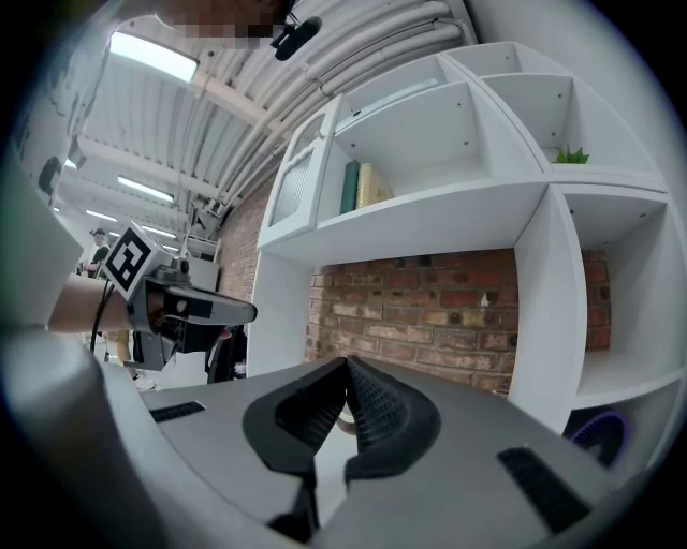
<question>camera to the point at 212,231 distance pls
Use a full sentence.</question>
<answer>The point at 212,231 sits 3.3 m from the camera.</answer>
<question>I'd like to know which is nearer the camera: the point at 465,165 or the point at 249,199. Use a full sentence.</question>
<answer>Between the point at 465,165 and the point at 249,199, the one more in the foreground is the point at 465,165.</answer>
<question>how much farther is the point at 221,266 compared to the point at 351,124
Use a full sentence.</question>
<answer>Relative to the camera, the point at 221,266 is deeper than the point at 351,124 by 2.0 m.</answer>
